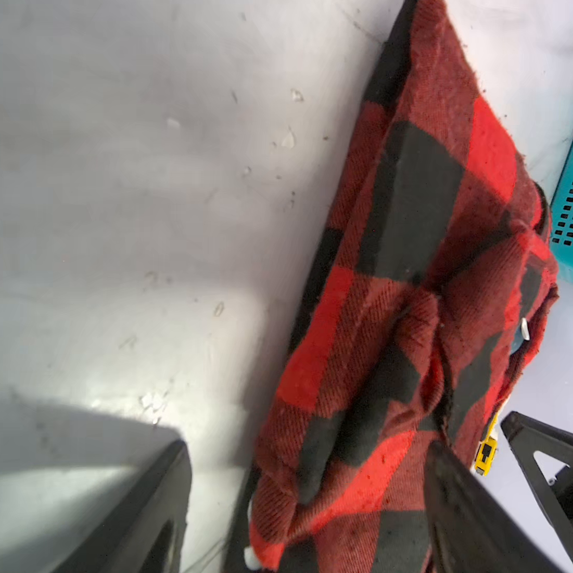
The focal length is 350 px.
[request] fingertips to the shirt @ (414, 278), forward component along the approach axis only, in m?
[reply] 0.031
[request] Please say whether the shirt @ (414, 278) lies to the right of the robot's hand.
[reply] Yes.
[request] In the camera on the hand, the shirt @ (414, 278) is how much up or down from the gripper center line, in m?
[reply] up: 0.036
